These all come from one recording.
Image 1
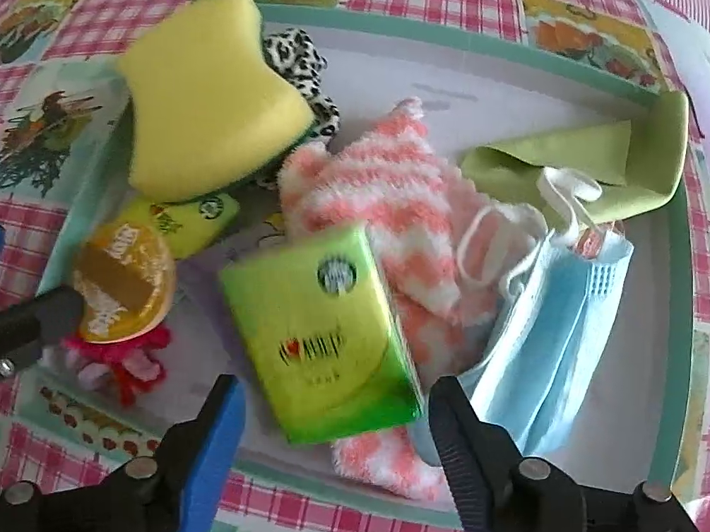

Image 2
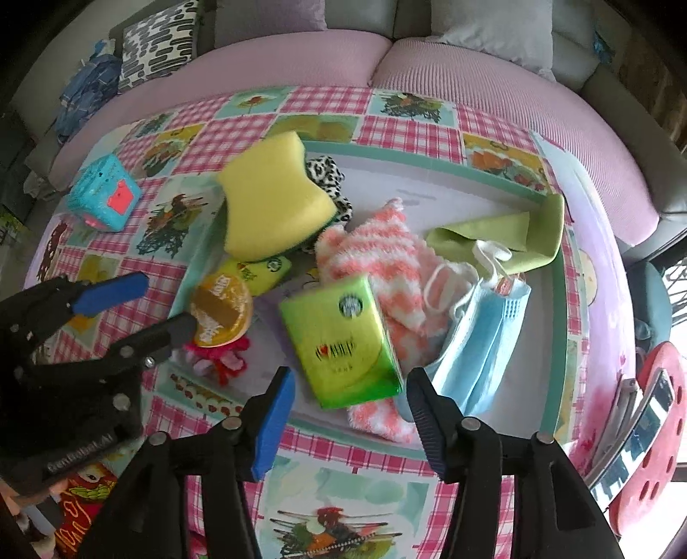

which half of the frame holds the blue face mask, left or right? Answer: right
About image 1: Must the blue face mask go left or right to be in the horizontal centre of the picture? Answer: left
